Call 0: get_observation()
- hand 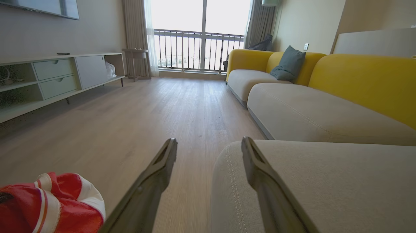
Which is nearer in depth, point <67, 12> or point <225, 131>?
point <225, 131>

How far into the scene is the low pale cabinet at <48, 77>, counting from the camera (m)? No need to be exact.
1.2

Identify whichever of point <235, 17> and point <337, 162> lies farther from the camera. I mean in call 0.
point <235, 17>

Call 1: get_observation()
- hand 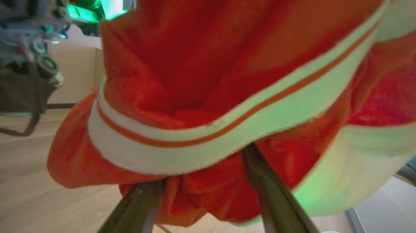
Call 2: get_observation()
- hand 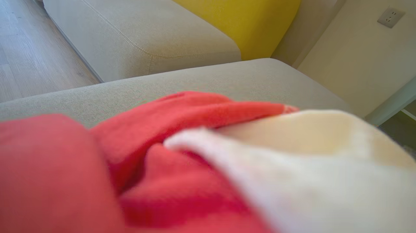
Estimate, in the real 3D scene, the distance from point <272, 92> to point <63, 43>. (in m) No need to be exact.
1.2

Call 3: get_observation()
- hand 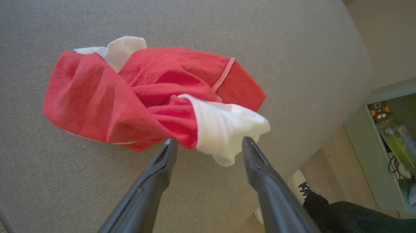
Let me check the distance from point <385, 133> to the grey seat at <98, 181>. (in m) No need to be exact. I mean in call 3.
1.3

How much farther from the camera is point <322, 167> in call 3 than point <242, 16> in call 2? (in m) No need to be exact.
0.2

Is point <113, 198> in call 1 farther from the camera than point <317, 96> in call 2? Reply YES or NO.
YES

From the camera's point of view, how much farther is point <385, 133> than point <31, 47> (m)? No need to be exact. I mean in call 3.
0.7

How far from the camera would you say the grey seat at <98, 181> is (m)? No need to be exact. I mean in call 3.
0.2

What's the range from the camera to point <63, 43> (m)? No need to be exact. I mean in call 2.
0.9

